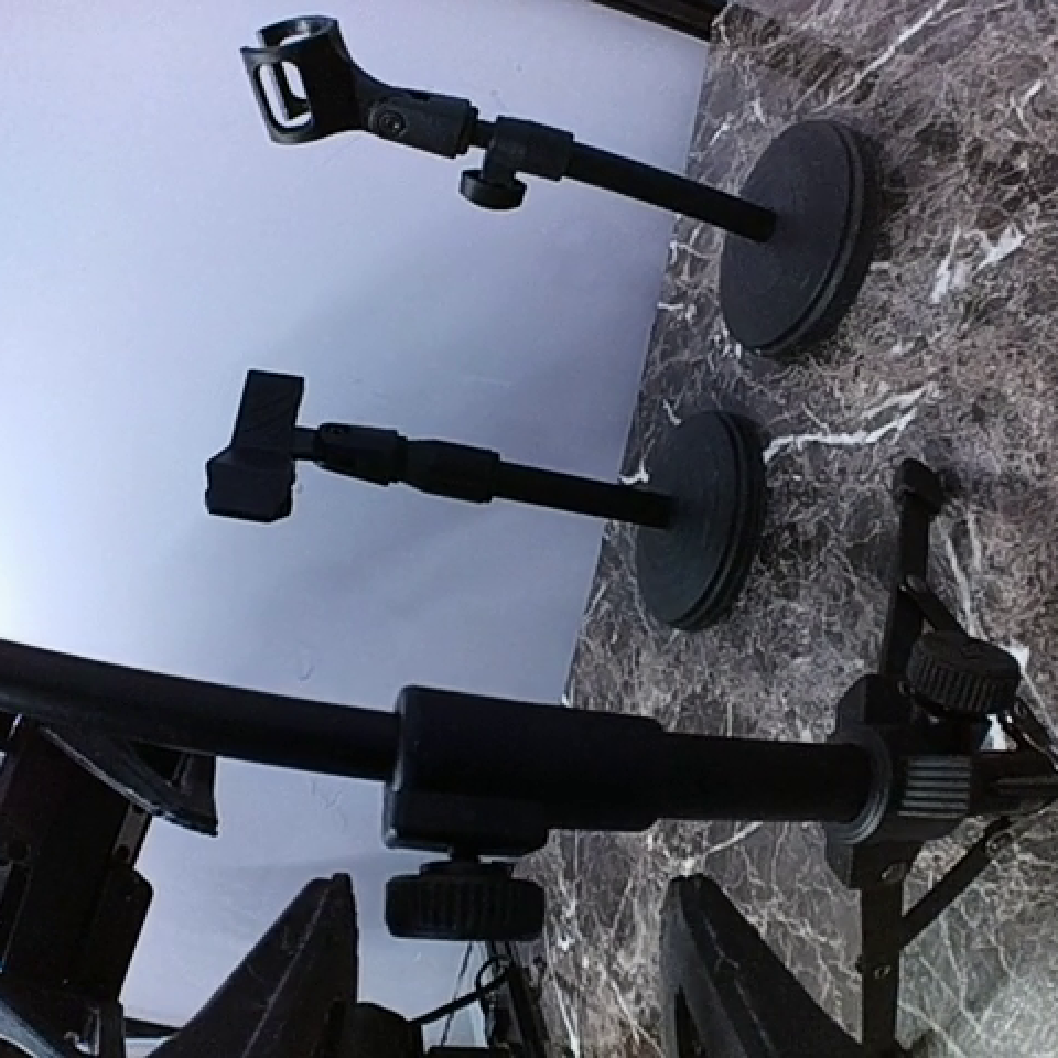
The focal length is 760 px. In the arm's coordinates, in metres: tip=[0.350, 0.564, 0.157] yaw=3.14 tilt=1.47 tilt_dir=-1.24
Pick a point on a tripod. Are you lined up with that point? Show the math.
Tripod: pixel (803, 219)
Going straight down, the gripper lands at: (508, 913)
Offset right in the image ≈ 0.031 m
Offset up in the image ≈ 0.257 m
Image right, in the arm's axes = (cos(yaw), sin(yaw)) = (cos(3.14), sin(3.14)) = (-1.000, 0.002)
Image up, in the arm's axes = (-sin(yaw), cos(yaw)) = (-0.002, -1.000)
Move = offset right × image right + offset up × image up = 0.031 × (-1.000, 0.002) + 0.257 × (-0.002, -1.000) = (-0.032, -0.257) m
Goal = tip + move = (0.350, 0.564) + (-0.032, -0.257) = (0.318, 0.307) m
Length of the move = √((-0.032)² + (-0.257)²) = 0.259 m
Lined up (within 0.02 m)? 0.259 ≥ 0.02, so no
